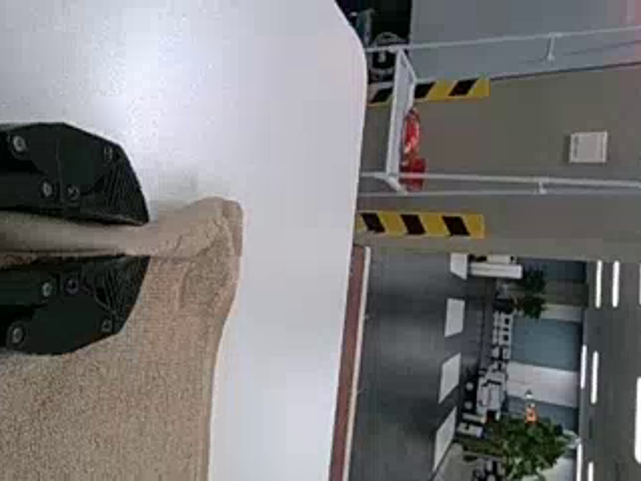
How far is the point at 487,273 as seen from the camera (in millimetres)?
8633

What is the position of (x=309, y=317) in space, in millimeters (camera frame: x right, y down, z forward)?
(-10, 67, 378)

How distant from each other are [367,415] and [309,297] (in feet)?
10.69

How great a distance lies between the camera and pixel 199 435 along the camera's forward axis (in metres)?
0.24

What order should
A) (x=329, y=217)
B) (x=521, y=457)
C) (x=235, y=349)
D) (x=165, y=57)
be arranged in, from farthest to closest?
(x=521, y=457) → (x=329, y=217) → (x=235, y=349) → (x=165, y=57)

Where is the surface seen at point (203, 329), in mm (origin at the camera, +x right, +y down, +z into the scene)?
(-66, 50, 241)

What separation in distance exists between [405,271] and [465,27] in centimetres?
245.5

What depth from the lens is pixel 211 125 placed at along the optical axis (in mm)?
259

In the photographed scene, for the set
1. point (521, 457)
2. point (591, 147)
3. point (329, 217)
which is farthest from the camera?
point (521, 457)

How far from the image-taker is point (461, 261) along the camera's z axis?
293.59 inches

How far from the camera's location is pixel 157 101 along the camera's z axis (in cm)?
22.1

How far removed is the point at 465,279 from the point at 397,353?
4.45m

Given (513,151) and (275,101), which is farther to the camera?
(513,151)

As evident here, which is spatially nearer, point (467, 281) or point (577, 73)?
point (577, 73)

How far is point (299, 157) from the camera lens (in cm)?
35.4

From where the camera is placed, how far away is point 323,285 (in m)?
0.40

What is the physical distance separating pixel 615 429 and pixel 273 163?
10.37 metres

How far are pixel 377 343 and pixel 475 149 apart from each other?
197.8 cm

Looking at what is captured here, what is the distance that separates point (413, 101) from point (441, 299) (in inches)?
167.58

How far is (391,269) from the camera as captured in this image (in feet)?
12.14

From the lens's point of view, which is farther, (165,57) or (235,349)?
(235,349)

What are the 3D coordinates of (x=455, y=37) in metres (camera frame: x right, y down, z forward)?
(0.620, -0.938, 2.026)

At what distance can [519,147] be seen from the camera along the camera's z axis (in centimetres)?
186.2
